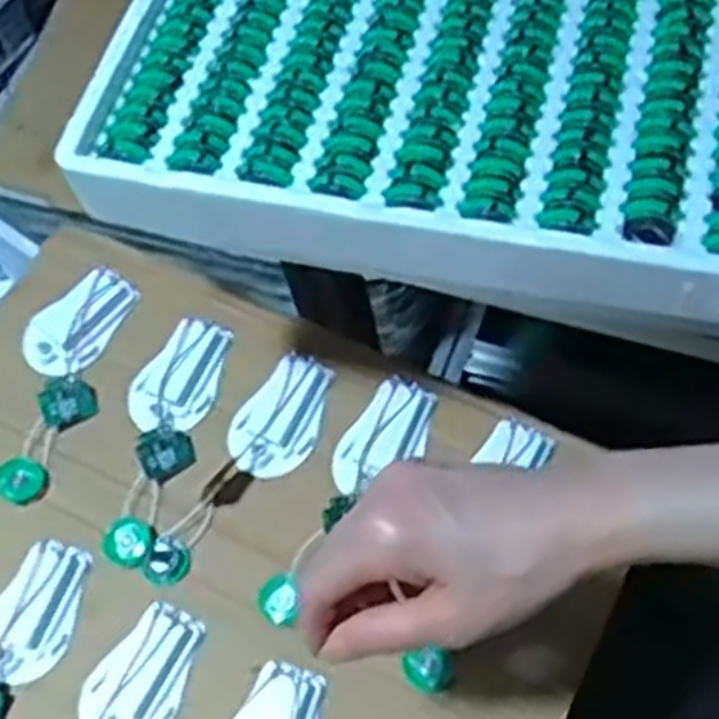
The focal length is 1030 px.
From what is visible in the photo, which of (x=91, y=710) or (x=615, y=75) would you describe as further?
(x=91, y=710)

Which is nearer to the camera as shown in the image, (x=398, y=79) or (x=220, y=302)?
(x=398, y=79)

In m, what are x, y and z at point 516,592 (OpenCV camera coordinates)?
(0.060, 0.088, 0.388)

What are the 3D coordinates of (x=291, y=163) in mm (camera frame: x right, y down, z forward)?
(-30, -87, 463)

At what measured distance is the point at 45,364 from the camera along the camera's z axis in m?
0.671

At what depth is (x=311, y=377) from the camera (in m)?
0.640

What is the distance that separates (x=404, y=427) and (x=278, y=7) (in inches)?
9.76

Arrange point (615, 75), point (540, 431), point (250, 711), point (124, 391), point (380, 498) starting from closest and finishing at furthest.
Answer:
point (380, 498), point (615, 75), point (250, 711), point (540, 431), point (124, 391)

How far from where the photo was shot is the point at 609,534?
1.265 feet

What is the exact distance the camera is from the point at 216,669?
583mm

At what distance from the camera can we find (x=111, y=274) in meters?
0.681

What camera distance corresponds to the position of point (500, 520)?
1.273 feet

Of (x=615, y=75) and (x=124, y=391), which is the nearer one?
(x=615, y=75)

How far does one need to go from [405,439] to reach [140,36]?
0.870 feet

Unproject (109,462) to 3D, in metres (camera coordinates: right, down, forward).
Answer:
(-0.151, 0.063, 0.641)

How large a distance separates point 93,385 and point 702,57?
416mm

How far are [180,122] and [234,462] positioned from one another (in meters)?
0.224

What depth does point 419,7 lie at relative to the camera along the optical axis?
49.5 centimetres

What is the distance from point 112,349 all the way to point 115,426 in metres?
0.057

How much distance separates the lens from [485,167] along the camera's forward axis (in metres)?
0.448

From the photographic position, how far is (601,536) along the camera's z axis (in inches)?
15.19

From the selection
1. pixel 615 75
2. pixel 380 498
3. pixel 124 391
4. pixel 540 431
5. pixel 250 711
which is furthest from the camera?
pixel 124 391

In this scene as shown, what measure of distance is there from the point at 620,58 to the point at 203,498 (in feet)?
1.121
